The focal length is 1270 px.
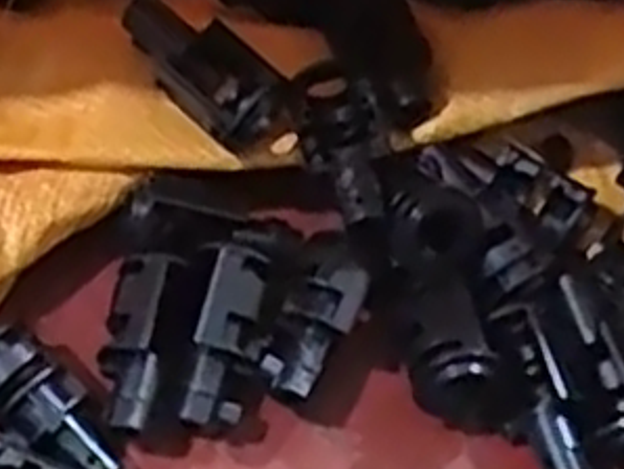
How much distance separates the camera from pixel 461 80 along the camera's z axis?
15.66 inches

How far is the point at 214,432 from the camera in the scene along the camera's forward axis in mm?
357

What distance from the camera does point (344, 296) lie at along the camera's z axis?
358 millimetres

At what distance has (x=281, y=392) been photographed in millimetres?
354

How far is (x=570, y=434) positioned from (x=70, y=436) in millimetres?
138

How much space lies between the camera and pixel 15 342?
13.60 inches

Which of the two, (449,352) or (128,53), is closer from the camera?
(449,352)

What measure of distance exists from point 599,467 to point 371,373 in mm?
70

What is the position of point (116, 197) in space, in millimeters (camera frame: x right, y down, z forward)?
(-59, -11, 378)

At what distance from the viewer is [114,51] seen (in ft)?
1.28

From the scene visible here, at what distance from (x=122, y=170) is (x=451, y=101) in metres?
0.10

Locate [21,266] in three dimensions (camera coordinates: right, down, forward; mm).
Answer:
(-85, 9, 366)

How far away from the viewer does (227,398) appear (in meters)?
0.35

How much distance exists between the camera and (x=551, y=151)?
42.4cm

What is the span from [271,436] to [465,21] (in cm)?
14.9

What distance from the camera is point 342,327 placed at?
0.36 metres

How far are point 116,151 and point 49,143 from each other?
0.068 ft

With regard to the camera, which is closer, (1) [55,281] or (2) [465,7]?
(1) [55,281]

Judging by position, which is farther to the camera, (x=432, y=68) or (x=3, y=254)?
(x=432, y=68)

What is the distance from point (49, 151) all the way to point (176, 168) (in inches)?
1.51

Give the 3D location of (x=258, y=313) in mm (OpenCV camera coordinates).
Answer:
(-15, 22, 359)
